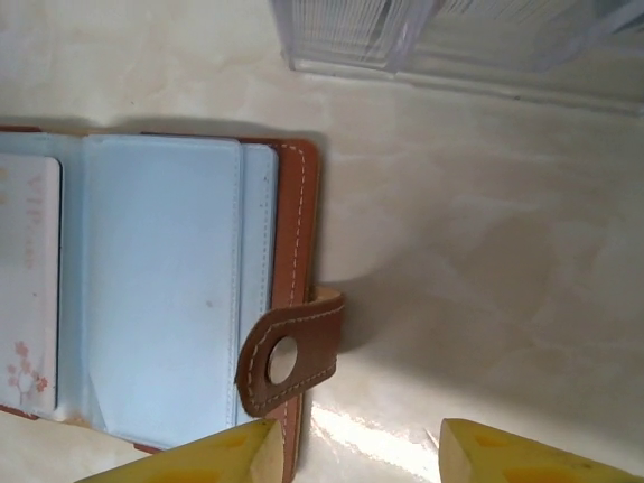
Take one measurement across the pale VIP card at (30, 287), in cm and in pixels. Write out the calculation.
True size ~ 8.7 cm
Edge pixels: (30, 156), (30, 411)
Size in the image = 411 - 156 = 255 px
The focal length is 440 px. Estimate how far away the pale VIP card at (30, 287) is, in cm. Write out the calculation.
Depth = focal length * true size / size in the image = 440 * 8.7 / 255 = 15.0 cm
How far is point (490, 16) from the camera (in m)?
0.108
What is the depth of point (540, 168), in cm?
10.9
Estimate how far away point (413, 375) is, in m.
0.123
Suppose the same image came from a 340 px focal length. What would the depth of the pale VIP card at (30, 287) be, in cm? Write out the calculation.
Depth = focal length * true size / size in the image = 340 * 8.7 / 255 = 11.6 cm
